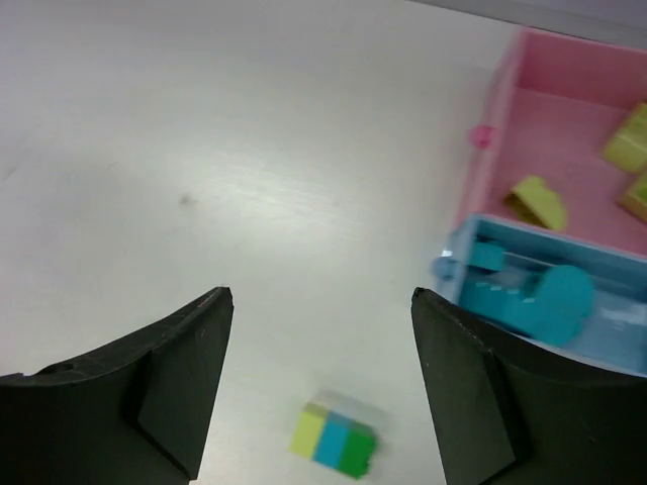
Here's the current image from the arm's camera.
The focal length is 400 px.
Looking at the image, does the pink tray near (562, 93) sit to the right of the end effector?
Yes
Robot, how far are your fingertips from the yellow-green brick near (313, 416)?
18.7 centimeters
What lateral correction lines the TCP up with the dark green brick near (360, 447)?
3.0 centimeters to the right
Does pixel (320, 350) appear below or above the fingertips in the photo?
Below
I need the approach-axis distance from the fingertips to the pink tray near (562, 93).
24.3 centimeters
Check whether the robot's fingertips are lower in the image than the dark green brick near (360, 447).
No
